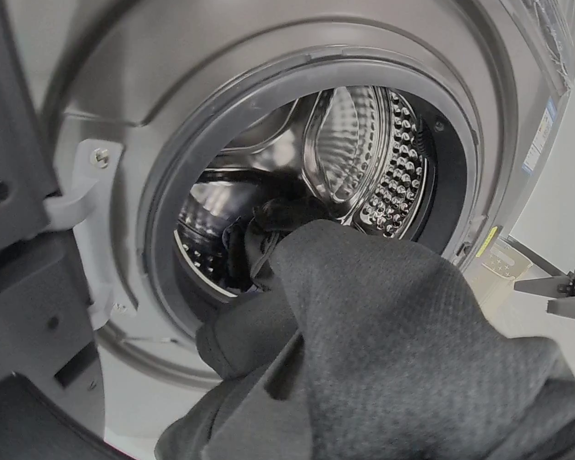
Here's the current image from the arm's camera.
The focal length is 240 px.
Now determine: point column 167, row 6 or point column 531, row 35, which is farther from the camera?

point column 531, row 35

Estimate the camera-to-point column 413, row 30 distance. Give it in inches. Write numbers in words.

four inches

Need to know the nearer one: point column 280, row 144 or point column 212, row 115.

point column 212, row 115

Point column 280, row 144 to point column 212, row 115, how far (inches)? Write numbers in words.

twelve inches

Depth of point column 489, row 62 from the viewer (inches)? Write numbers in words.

five inches

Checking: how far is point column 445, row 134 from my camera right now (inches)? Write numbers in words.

seven inches

